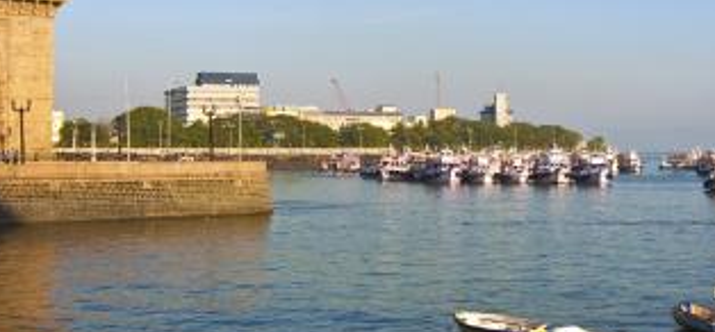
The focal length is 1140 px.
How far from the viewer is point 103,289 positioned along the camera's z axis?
170ft

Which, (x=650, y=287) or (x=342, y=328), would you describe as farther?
(x=650, y=287)

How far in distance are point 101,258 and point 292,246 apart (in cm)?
1417

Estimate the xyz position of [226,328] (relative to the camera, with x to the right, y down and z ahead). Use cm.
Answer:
(-495, 615, 4319)

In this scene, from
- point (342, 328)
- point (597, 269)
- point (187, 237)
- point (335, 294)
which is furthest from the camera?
point (187, 237)

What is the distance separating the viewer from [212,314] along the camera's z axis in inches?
1816

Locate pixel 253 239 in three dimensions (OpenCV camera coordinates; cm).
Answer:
(-689, 491, 7572)

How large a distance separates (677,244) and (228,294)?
3701 cm

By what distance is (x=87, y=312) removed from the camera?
4595 centimetres

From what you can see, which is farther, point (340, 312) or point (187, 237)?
point (187, 237)

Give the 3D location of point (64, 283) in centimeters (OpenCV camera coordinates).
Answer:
(-1371, 549, 5344)

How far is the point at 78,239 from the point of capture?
7150 centimetres

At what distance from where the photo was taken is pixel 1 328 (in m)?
42.2

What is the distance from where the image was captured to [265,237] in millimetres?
77850

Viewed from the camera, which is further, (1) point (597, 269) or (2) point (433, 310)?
(1) point (597, 269)

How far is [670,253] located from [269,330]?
117 feet

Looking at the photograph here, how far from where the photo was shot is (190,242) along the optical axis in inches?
2841

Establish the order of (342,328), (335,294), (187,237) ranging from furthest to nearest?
(187,237) → (335,294) → (342,328)

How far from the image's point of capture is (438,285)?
183 ft

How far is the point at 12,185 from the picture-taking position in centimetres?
7784

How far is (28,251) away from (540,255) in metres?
30.1

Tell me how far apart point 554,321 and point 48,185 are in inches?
1798

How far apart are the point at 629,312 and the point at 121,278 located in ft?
78.5
